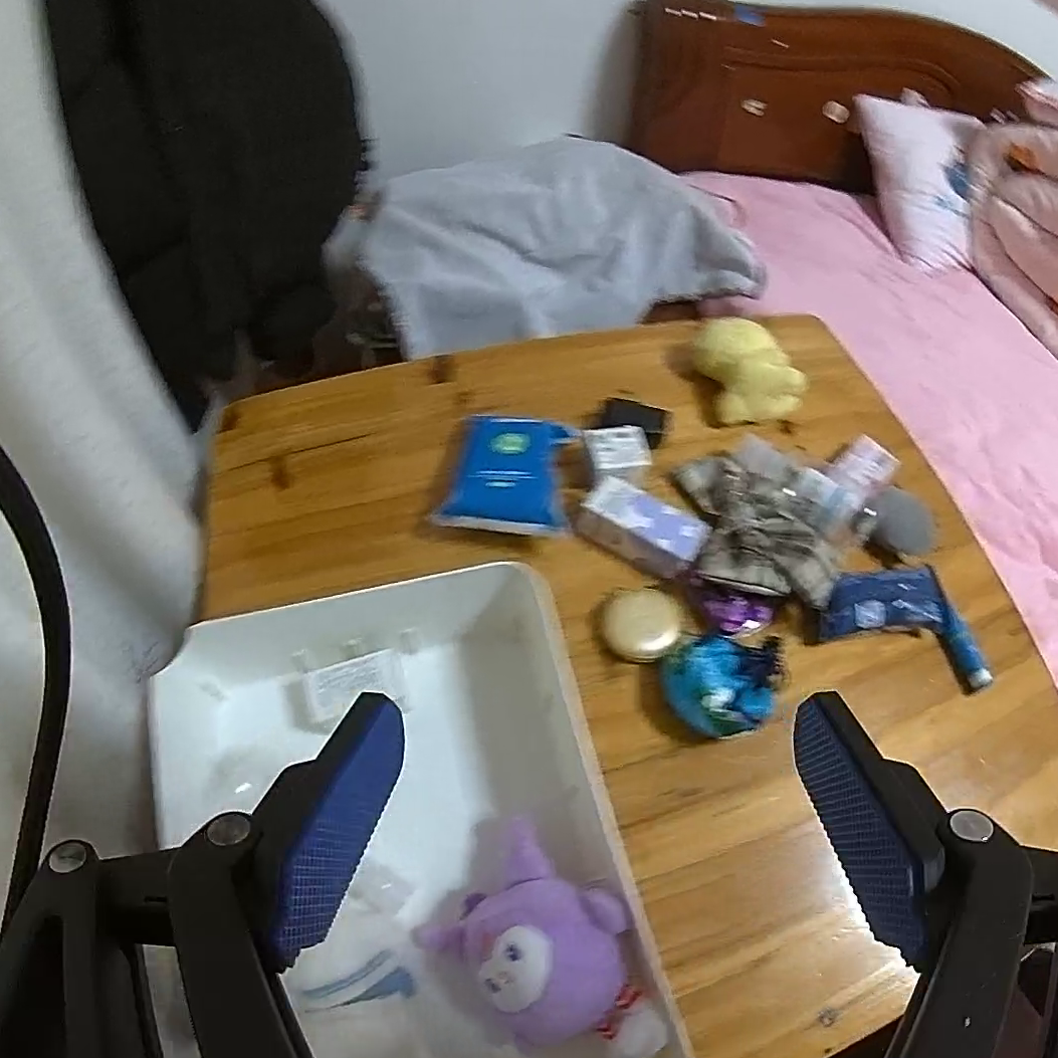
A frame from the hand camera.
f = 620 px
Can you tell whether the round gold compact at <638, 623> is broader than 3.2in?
no
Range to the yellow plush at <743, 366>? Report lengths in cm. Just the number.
47.5
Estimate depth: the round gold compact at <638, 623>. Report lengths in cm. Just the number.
37.9
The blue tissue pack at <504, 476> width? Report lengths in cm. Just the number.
7.4
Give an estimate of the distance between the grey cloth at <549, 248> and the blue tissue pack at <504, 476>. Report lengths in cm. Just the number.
48.3
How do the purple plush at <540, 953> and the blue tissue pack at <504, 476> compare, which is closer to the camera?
purple plush
